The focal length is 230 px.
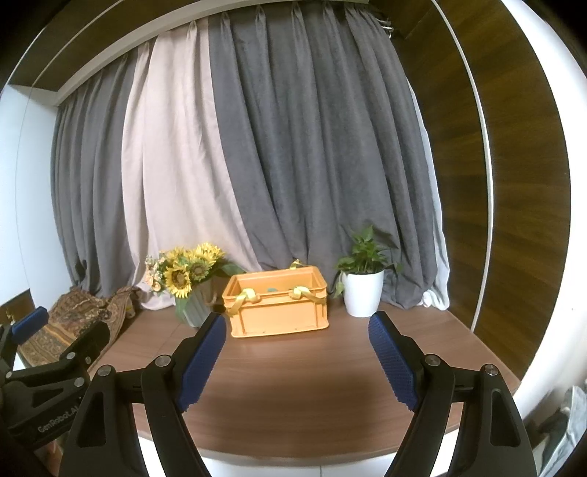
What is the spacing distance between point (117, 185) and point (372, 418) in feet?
3.699

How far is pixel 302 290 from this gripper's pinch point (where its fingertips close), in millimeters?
457

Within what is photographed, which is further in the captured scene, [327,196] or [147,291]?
[147,291]

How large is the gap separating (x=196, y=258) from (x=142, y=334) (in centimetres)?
37.3

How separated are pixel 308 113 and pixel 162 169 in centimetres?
54.5

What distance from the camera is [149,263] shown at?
59.8 centimetres

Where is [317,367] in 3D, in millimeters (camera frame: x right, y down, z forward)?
(49, 273, 488)

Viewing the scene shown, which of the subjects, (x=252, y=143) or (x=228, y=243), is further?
(x=228, y=243)

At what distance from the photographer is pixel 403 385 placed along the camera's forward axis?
0.219ft

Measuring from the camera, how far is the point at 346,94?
23.20 inches

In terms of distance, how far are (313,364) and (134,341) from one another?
23.80 inches

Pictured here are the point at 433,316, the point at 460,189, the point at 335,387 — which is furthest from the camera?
the point at 433,316

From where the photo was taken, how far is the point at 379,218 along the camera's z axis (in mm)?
683

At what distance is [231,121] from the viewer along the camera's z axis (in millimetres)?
669

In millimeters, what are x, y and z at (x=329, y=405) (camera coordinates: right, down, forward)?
(64, 302, 369)

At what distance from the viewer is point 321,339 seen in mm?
594

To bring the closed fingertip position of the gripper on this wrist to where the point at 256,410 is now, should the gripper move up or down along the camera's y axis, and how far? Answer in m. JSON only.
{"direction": "down", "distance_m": 0.280}

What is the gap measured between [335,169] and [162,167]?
0.626 metres

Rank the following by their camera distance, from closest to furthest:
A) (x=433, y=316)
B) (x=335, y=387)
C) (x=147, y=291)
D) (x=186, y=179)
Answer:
1. (x=335, y=387)
2. (x=433, y=316)
3. (x=186, y=179)
4. (x=147, y=291)

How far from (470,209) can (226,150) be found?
814 mm

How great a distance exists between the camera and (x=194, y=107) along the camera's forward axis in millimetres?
630

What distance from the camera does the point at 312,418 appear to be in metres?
0.339

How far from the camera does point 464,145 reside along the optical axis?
0.445 m

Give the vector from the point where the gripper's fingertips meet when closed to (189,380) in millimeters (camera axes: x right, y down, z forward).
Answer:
(-40, 10, -64)

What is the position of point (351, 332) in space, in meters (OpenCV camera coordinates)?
(0.157, 0.232, 0.609)

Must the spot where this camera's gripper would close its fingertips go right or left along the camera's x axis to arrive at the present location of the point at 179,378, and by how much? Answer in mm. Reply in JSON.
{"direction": "left", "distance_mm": 42}
